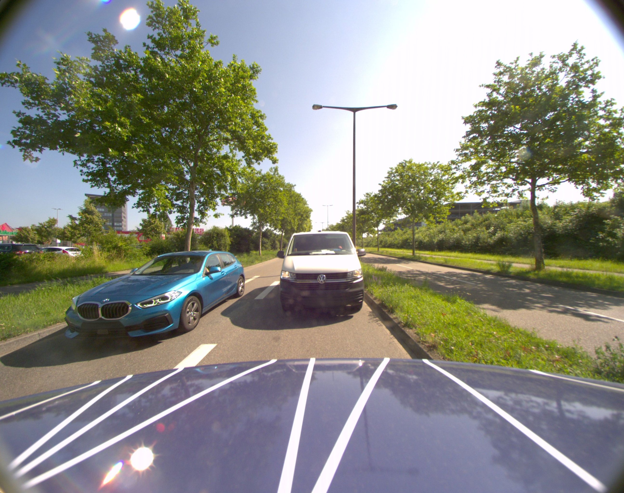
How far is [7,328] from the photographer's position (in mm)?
4139

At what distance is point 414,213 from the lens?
2343cm

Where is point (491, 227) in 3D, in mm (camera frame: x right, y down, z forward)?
(24901, -2991, 30534)

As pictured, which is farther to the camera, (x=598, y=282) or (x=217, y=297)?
(x=598, y=282)

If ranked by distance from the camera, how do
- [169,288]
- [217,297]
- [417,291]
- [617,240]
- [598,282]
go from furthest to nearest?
[617,240] → [598,282] → [417,291] → [217,297] → [169,288]

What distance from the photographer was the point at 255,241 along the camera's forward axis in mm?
47678

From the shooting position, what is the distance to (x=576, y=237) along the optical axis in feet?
63.7

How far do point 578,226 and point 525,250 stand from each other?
4.20 m

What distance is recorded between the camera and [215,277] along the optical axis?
4.79 meters

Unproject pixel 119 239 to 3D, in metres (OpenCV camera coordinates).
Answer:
(-14.40, -0.69, 16.29)

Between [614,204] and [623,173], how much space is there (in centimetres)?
1866

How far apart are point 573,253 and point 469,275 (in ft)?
50.0

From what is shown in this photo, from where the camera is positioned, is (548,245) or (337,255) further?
(548,245)

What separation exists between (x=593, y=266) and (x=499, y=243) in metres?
12.8

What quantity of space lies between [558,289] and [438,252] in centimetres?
2681

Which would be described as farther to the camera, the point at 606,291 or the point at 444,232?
the point at 444,232

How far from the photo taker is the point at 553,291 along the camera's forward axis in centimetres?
809

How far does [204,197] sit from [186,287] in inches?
395

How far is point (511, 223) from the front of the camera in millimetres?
27700

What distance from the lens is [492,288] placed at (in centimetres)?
851

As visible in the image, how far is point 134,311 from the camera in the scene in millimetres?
3293

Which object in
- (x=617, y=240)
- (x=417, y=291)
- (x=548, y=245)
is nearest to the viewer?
(x=417, y=291)

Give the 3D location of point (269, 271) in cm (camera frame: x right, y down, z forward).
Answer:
(-283, 146, 1416)
